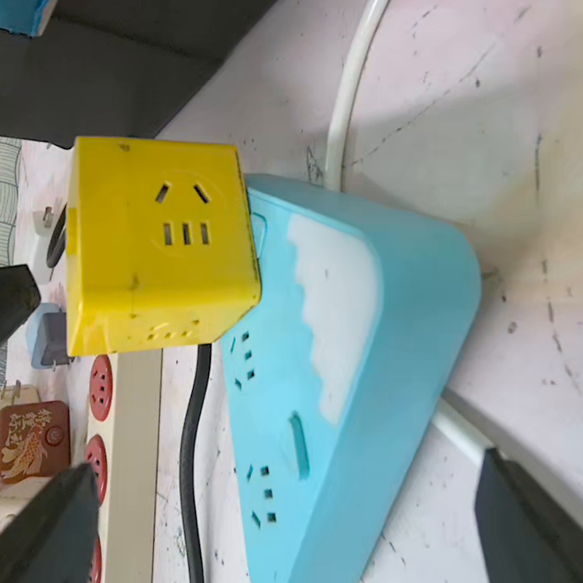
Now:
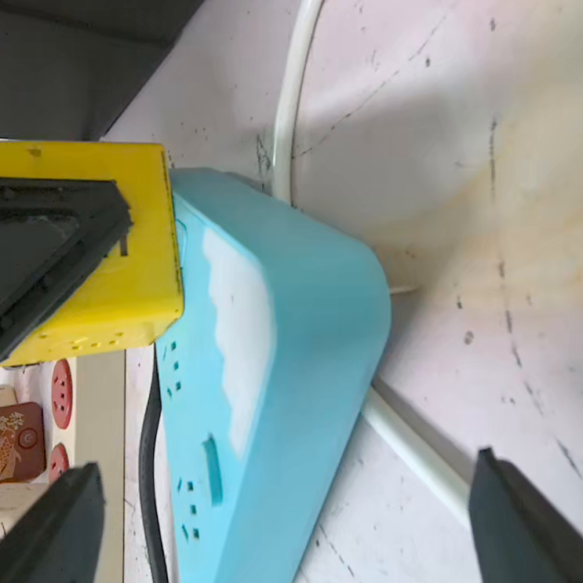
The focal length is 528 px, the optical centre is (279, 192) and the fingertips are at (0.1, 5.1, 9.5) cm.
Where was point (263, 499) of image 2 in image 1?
[349, 475]
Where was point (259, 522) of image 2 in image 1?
[344, 500]
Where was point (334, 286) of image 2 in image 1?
[431, 260]
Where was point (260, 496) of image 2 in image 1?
[348, 472]
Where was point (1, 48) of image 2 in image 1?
[73, 58]
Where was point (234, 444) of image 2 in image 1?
[325, 418]
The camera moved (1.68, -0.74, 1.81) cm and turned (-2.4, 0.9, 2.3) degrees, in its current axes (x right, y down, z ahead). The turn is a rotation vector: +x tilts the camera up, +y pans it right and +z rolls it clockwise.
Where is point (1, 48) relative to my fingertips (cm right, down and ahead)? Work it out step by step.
Match in image 1: (73, 58)
Lens distortion: small
Without the rotation = (73, 58) rotated by (2.4, -0.9, -2.3) degrees = (55, 42)
Disparity in x = 55 - 1 = 54 px
Pixels from centre = 55 - 279 = -224 px
Depth = (focal length * move right - pixels from centre * move ahead) / disparity = (528 * 1.68 - (-224) * 1.81) / 54 = (887.04 - (-405.44)) / 54 = 1292.48 / 54 = 23.9 cm
Right of the camera ≈ -12.6 cm
Down from the camera ≈ -6.1 cm
From the fingertips = (right, down, depth) - fingertips = (-12.6, -6.1, 23.9) - (0.1, 5.1, 9.5) = (-12.7, -11.2, 14.4) cm
Between the fingers? no
